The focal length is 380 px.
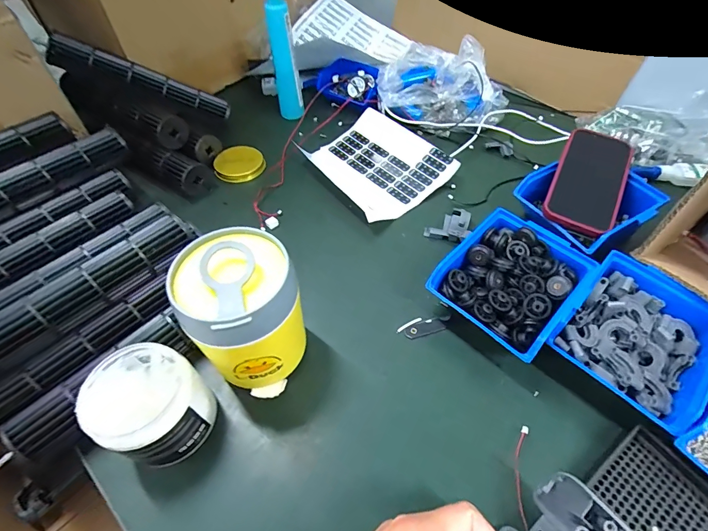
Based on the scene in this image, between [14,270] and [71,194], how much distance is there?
113mm

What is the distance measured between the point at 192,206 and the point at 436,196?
332mm

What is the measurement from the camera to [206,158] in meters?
0.557

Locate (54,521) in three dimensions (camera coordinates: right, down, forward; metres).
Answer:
(-0.693, 0.593, 0.939)

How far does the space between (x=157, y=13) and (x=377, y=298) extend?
54.3cm

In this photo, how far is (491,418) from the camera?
346 mm

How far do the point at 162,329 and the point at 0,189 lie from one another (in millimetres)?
268

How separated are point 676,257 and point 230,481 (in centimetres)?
49.0

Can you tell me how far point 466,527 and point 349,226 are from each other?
34.6 centimetres

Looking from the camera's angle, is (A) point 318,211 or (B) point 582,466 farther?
(A) point 318,211

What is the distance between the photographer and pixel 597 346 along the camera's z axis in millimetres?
352

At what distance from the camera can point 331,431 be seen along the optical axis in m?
0.346

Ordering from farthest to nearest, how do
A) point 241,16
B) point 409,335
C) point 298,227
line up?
1. point 241,16
2. point 298,227
3. point 409,335

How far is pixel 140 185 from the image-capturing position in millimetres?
512

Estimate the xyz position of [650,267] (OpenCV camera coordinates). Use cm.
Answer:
(29.2, 0.1, 35.7)

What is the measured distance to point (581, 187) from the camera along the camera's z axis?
1.606 feet

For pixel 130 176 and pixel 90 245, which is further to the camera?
pixel 130 176

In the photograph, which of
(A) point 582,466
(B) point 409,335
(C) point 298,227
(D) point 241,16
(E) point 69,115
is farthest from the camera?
(D) point 241,16

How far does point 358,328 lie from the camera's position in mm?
394

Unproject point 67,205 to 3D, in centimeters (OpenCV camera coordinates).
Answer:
(-34.7, -7.4, 47.4)

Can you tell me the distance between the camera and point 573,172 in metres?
0.487

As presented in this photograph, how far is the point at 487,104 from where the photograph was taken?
1.963 ft

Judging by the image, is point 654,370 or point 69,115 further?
point 69,115
